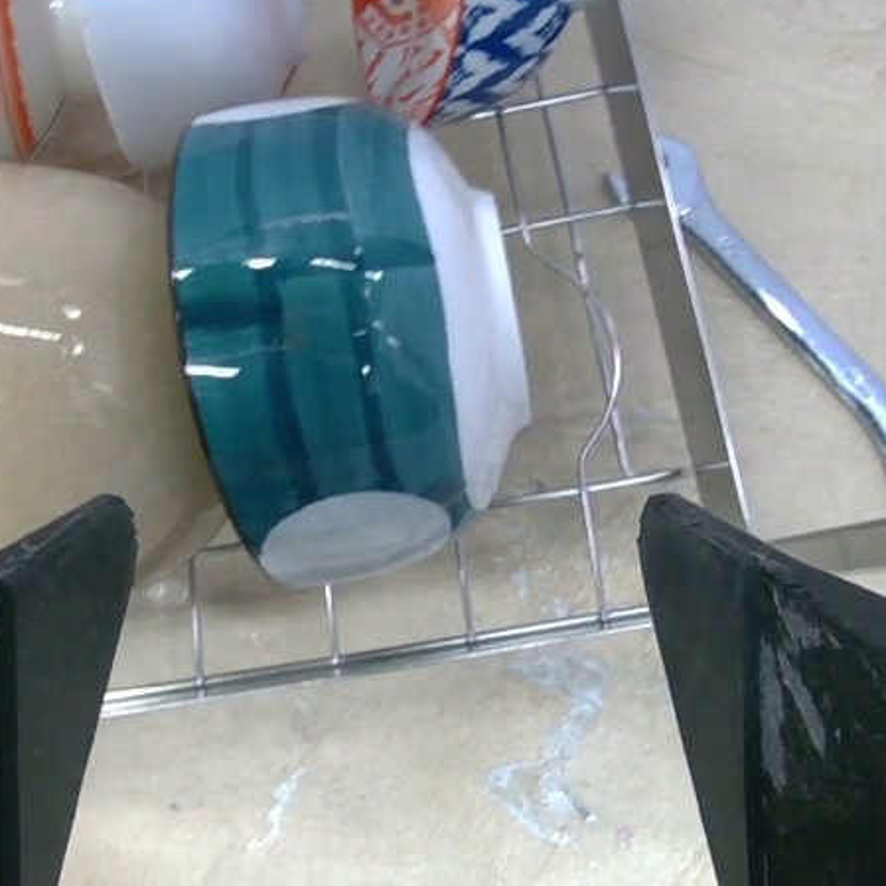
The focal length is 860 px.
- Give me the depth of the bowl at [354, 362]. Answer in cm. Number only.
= 15.8
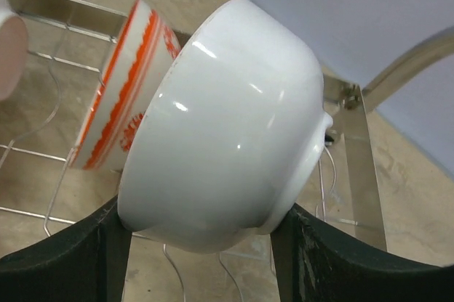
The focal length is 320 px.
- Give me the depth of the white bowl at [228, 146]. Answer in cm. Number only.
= 9.5
